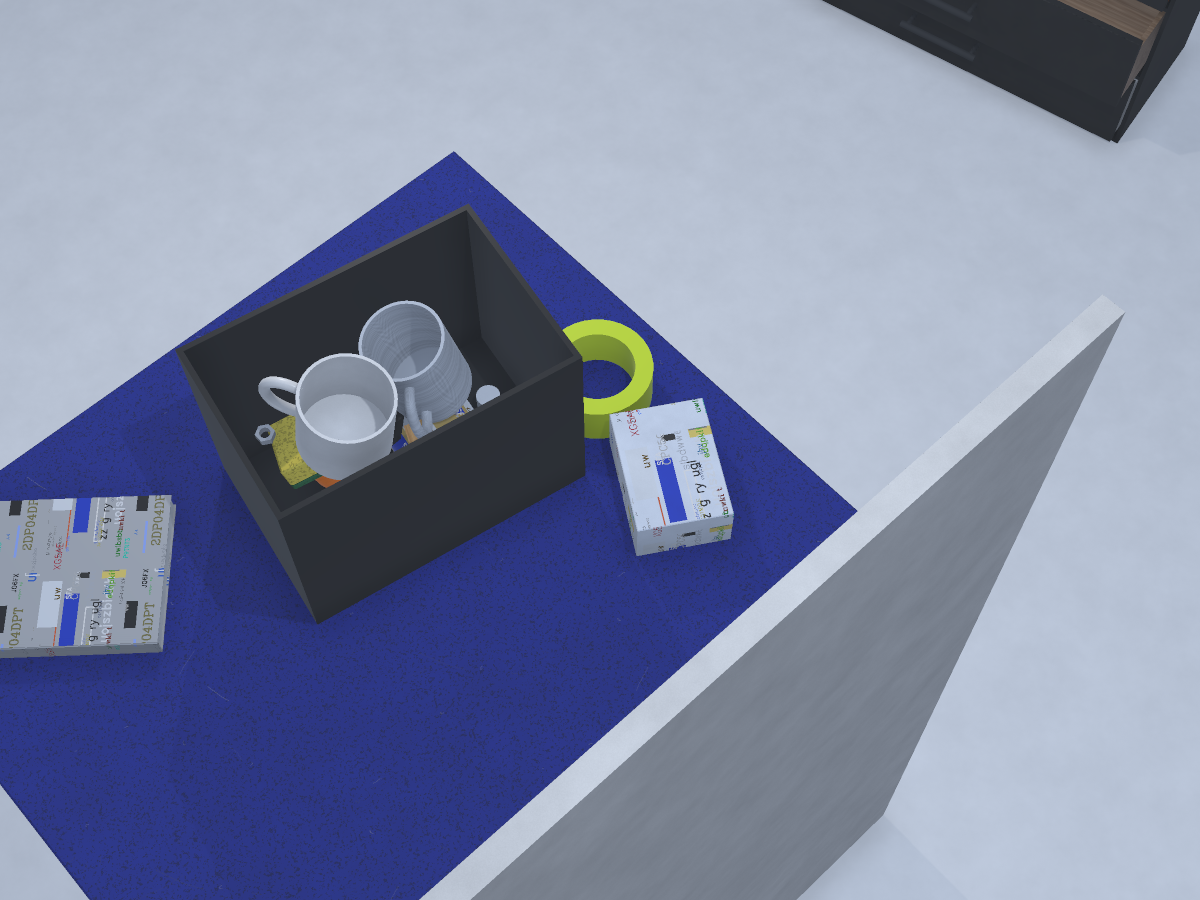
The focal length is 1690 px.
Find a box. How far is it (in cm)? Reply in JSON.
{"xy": [670, 477], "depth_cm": 161.4}
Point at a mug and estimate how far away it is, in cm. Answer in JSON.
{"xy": [408, 352], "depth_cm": 161.9}
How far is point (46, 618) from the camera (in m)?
1.582
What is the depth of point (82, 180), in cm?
269.2
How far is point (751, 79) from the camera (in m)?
2.788
